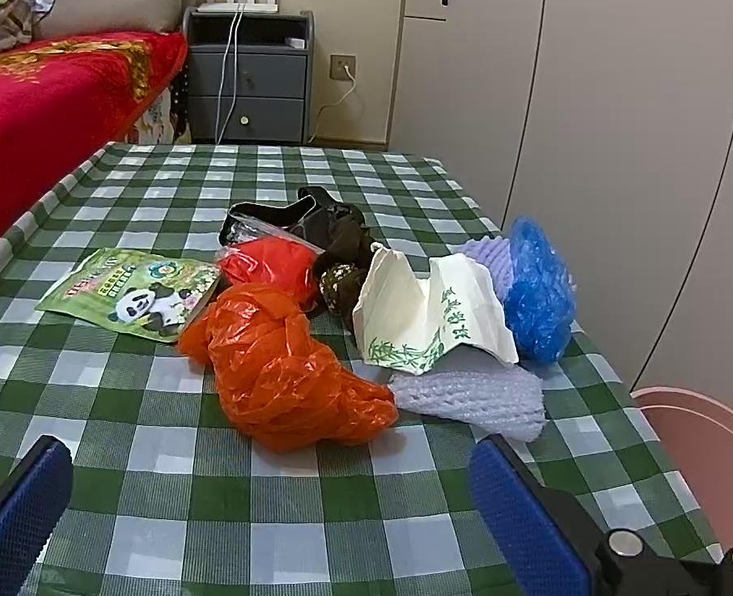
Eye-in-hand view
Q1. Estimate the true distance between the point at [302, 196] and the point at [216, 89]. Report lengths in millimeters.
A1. 910 millimeters

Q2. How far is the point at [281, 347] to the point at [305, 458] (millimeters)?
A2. 64 millimeters

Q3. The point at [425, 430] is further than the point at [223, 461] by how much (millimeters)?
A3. 40 millimeters

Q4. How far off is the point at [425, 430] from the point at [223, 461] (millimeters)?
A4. 109 millimeters

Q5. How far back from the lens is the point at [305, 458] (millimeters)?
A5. 236 millimeters

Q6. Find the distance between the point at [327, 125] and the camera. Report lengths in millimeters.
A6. 1649 millimeters

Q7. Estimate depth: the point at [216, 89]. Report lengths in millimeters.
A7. 1179 millimeters

